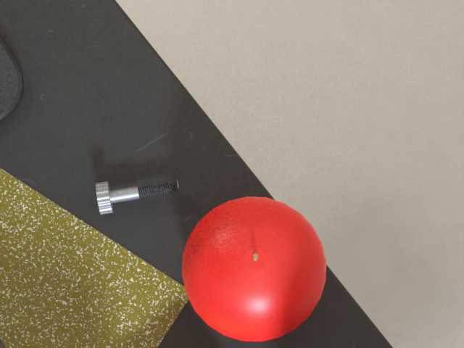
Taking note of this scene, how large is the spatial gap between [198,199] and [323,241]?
87.2cm

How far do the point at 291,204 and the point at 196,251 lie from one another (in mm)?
943

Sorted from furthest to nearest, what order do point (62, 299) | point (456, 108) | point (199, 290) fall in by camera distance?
1. point (456, 108)
2. point (62, 299)
3. point (199, 290)

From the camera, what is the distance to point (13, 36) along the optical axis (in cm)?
72.5

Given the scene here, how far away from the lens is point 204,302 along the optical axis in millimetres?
630

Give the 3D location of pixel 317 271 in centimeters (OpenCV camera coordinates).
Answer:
(4.7, 5.4, 63.4)

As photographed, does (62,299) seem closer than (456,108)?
Yes

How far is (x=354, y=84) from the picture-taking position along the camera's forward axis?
160.8cm

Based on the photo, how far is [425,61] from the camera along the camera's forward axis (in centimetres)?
161.5

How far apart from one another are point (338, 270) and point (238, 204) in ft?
3.040

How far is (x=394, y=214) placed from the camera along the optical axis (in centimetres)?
156.7

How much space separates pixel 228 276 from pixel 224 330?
3.6cm

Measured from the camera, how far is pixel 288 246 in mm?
623

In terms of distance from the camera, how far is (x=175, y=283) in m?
0.690

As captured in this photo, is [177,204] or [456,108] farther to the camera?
[456,108]

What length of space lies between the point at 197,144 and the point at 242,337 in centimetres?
13.3

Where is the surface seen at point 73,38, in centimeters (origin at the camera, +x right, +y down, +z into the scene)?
(-10.0, -8.6, 72.5)

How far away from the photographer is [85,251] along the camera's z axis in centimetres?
69.4

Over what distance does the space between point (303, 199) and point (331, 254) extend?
0.084 meters

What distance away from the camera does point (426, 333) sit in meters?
1.531

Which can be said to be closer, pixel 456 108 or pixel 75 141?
pixel 75 141

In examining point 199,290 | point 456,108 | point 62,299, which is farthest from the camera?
point 456,108

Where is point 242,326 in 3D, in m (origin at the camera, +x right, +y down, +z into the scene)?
(0.006, 0.083, 0.627)
